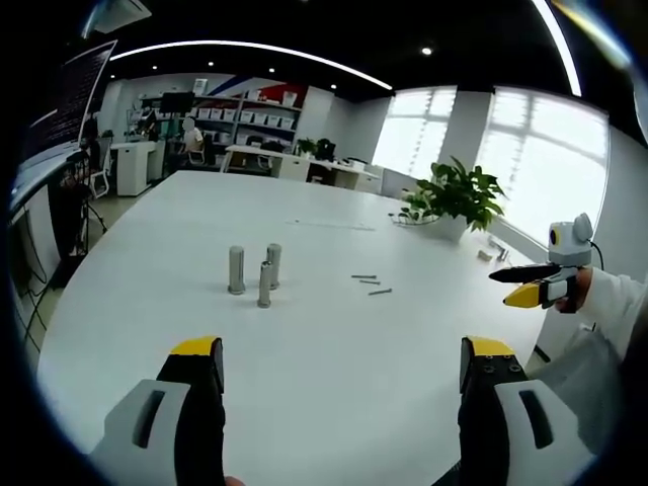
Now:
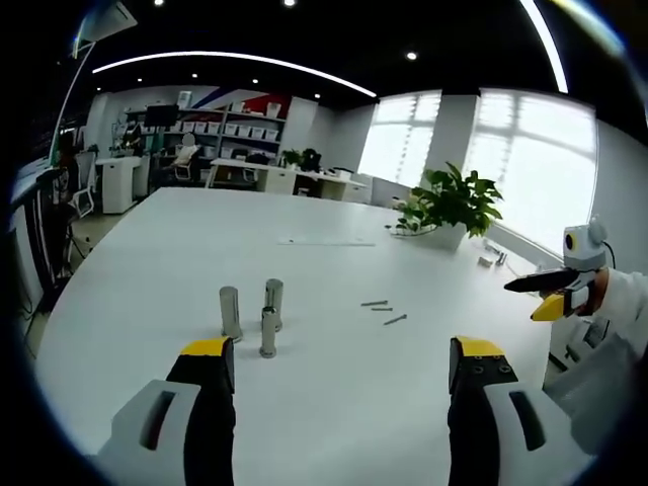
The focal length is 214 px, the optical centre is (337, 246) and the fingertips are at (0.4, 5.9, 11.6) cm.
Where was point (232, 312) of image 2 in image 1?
[238, 270]
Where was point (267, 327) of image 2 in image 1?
[264, 279]
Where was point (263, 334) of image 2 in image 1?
[261, 287]
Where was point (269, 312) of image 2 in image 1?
[266, 265]
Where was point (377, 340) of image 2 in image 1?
[364, 308]
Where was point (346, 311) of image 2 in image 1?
[340, 281]
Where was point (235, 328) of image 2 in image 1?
[239, 284]
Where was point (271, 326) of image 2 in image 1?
[268, 280]
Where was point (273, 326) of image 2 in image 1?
[269, 282]
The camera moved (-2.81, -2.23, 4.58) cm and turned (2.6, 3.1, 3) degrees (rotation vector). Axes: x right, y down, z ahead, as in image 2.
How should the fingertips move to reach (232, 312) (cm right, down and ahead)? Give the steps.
Match in image 1: (238, 270)
Lens distortion: too large to triangulate
Depth ≈ 19.1 cm
Right of the camera ≈ -10.7 cm
Down from the camera ≈ 6.7 cm
From the fingertips = (right, down, depth) - fingertips = (-10.7, 6.7, 19.1) - (0.4, 5.9, 11.6) = (-11.1, 0.8, 7.5) cm
Between the fingers? no
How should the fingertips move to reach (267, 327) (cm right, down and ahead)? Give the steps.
Match in image 1: (264, 279)
Lens distortion: too large to triangulate
Depth ≈ 18.5 cm
Right of the camera ≈ -6.7 cm
Down from the camera ≈ 7.7 cm
From the fingertips = (right, down, depth) - fingertips = (-6.7, 7.7, 18.5) - (0.4, 5.9, 11.6) = (-7.1, 1.8, 6.9) cm
Between the fingers? no
